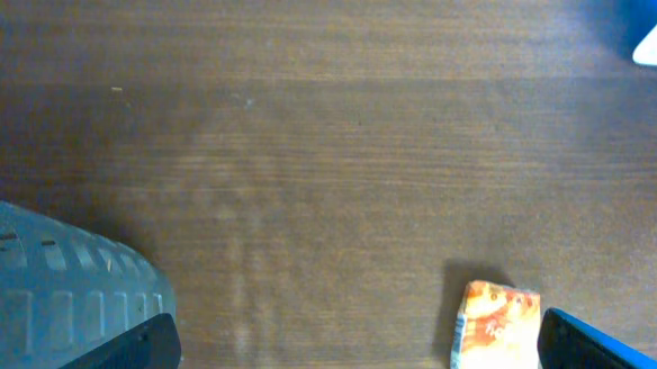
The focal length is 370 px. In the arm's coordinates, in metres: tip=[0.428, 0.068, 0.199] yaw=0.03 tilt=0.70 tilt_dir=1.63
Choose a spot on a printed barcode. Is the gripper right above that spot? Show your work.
Printed barcode: pixel (461, 316)
Where the gripper would land: (366, 307)
Offset right in the picture ≈ 0.072 m
Offset up in the picture ≈ -0.006 m
Picture right, in the arm's axes = (cos(yaw), sin(yaw)) = (cos(0.03), sin(0.03)) = (1.000, 0.030)
Picture up, in the arm's axes = (-sin(yaw), cos(yaw)) = (-0.030, 1.000)
Move = offset right × picture right + offset up × picture up = 0.072 × (1.000, 0.030) + (-0.006) × (-0.030, 1.000) = (0.072, -0.004) m
New position = tip + move = (0.428, 0.068) + (0.072, -0.004) = (0.500, 0.064) m
Distance to move = √(0.072² + (-0.004)²) = 0.072 m
Lined up (within 0.02 m)? 0.072 ≥ 0.02, so no
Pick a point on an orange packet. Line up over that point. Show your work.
Orange packet: pixel (493, 358)
Where the gripper would land: (366, 307)
Offset right in the picture ≈ 0.093 m
Offset up in the picture ≈ -0.036 m
Picture right, in the arm's axes = (cos(yaw), sin(yaw)) = (cos(0.03), sin(0.03)) = (1.000, 0.030)
Picture up, in the arm's axes = (-sin(yaw), cos(yaw)) = (-0.030, 1.000)
Move = offset right × picture right + offset up × picture up = 0.093 × (1.000, 0.030) + (-0.036) × (-0.030, 1.000) = (0.094, -0.033) m
New position = tip + move = (0.428, 0.068) + (0.094, -0.033) = (0.522, 0.035) m
Distance to move = √(0.094² + (-0.033)²) = 0.100 m
Lined up before moving (within 0.02 m)? 0.100 ≥ 0.02, so no
